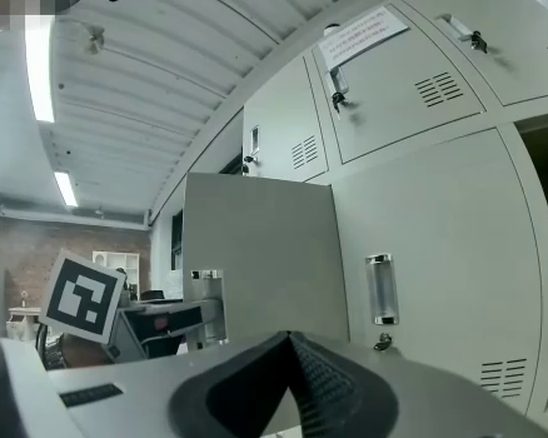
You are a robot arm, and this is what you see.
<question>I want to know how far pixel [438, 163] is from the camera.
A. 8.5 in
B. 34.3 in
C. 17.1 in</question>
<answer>A. 8.5 in</answer>
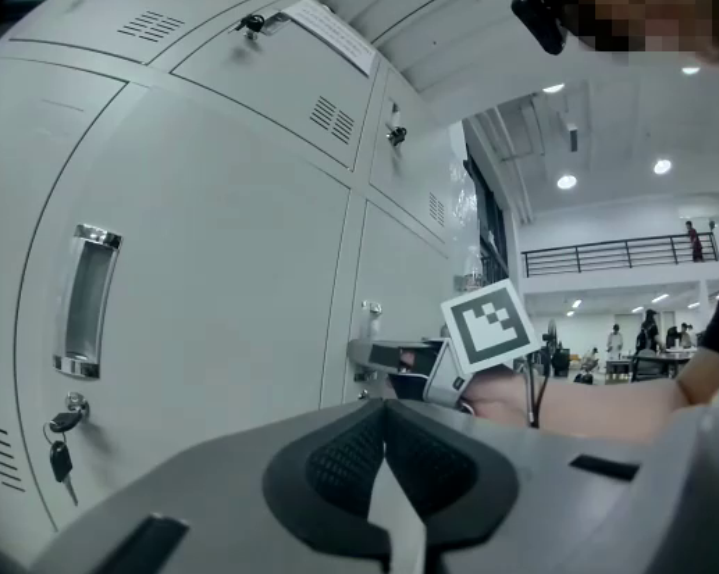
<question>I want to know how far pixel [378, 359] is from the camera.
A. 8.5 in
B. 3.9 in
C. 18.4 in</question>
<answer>A. 8.5 in</answer>
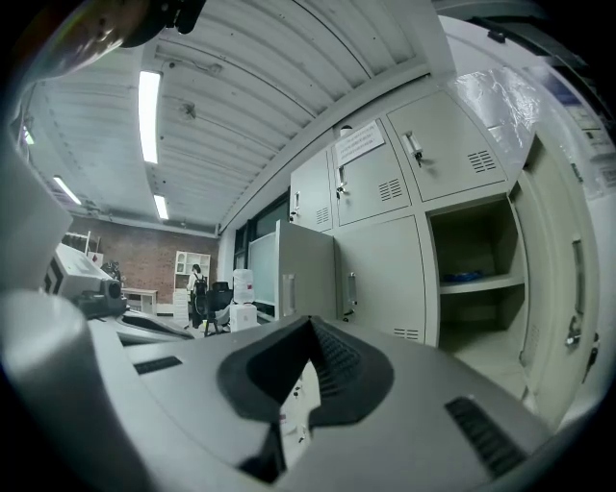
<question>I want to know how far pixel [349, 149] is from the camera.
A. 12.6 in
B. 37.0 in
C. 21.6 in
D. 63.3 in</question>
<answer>C. 21.6 in</answer>
